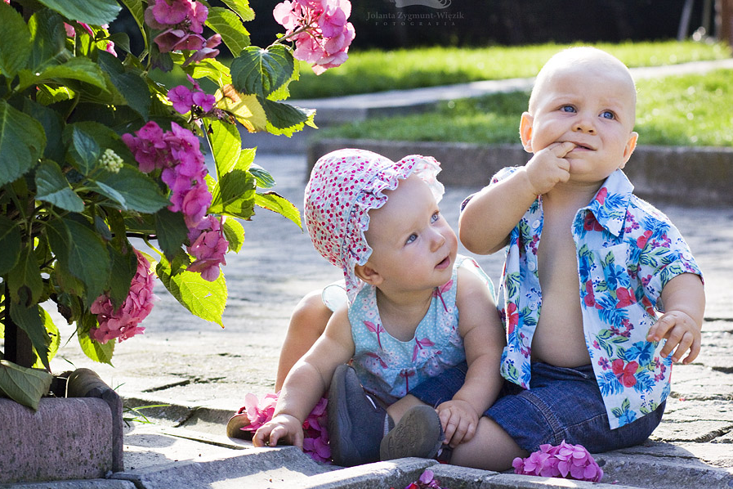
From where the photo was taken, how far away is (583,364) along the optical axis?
236 cm

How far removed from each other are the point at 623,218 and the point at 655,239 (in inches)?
3.3

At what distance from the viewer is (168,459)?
2102 millimetres

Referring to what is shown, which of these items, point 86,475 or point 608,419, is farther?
point 608,419

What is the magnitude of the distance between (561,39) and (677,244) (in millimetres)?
19980

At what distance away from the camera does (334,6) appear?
206 cm

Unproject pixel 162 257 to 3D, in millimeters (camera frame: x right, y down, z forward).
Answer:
(-422, 26, 2160)

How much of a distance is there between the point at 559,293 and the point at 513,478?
0.55 meters

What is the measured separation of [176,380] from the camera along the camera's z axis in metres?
2.91

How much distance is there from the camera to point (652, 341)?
2052 millimetres

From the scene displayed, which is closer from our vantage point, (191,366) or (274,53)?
(274,53)

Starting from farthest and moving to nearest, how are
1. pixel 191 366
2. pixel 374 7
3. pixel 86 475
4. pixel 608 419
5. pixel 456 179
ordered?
1. pixel 374 7
2. pixel 456 179
3. pixel 191 366
4. pixel 608 419
5. pixel 86 475

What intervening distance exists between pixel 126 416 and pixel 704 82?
8.29 meters

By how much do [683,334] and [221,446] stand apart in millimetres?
989

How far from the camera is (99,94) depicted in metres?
1.82

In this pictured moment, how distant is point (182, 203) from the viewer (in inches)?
72.6

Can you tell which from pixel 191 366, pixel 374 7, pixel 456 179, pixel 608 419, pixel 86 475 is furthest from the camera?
pixel 374 7

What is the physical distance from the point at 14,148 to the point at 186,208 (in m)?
0.35

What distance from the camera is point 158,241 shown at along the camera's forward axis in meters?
1.88

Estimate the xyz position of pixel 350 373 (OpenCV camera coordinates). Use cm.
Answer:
(-3, 28, 229)

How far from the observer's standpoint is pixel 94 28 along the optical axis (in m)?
1.97

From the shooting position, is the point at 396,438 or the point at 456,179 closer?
the point at 396,438

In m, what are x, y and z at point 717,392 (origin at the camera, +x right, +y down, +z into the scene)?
(0.91, 0.38, 2.72)
